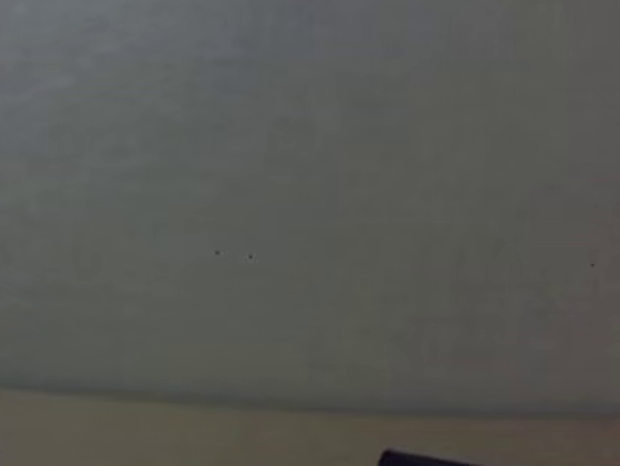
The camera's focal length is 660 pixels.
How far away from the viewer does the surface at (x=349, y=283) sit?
The surface at (x=349, y=283) sits about 57.9cm away.

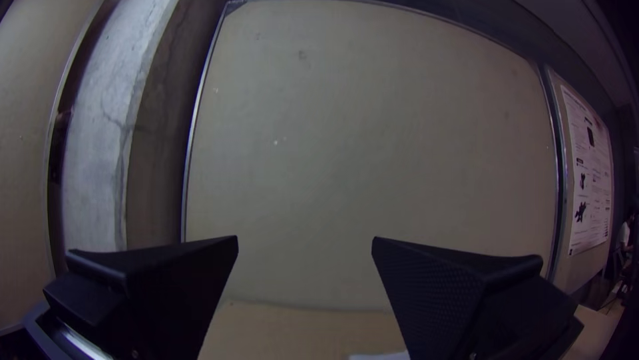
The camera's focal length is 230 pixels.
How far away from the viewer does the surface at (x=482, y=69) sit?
The surface at (x=482, y=69) sits about 61.0cm away.

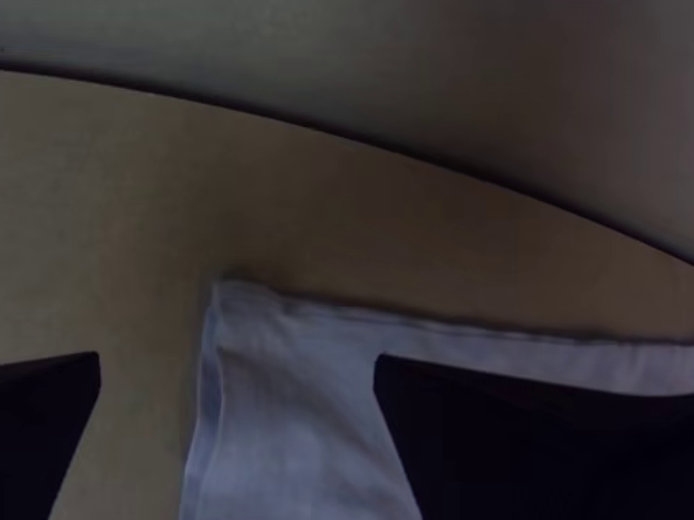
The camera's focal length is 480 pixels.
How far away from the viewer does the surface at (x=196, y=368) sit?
The surface at (x=196, y=368) sits about 15.9cm away.

